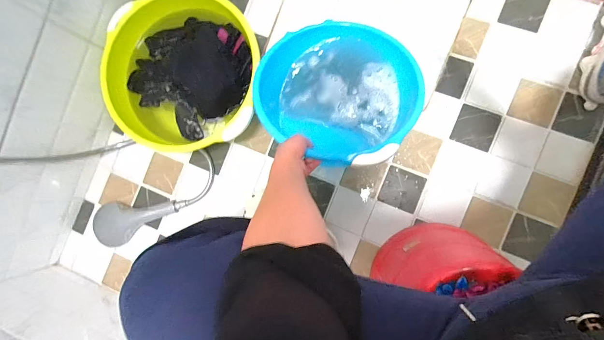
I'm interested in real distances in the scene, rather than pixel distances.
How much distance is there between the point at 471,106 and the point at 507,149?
131 mm

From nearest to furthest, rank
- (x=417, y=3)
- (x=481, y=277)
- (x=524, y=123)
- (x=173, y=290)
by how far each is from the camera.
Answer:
(x=173, y=290) < (x=481, y=277) < (x=524, y=123) < (x=417, y=3)

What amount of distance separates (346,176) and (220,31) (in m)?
0.44

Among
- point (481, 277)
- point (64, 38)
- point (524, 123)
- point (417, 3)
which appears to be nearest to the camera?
point (481, 277)

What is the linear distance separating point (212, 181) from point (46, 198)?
0.40 metres

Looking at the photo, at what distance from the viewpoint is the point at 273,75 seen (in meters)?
0.64

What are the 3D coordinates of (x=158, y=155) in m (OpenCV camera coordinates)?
(-0.395, -0.039, 0.789)

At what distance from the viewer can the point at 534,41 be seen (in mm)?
681

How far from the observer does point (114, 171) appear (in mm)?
789

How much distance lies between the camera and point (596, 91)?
2.017 feet

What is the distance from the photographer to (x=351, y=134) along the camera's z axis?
2.202 feet

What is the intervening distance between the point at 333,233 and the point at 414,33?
22.33 inches

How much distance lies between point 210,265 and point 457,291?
369 millimetres

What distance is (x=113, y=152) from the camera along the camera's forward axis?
2.550 feet

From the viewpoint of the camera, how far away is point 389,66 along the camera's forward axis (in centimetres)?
63.7

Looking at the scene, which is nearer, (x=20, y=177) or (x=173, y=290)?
(x=173, y=290)

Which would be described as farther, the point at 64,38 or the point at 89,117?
the point at 89,117

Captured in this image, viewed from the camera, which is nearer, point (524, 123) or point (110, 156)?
point (524, 123)

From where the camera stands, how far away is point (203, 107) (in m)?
0.68

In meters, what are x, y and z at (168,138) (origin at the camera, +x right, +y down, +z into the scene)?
(-0.327, -0.076, 0.702)

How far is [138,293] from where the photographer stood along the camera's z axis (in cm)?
28.6

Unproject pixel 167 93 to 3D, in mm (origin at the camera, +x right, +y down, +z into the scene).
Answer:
(-323, -183, 690)

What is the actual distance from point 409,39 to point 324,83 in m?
0.29
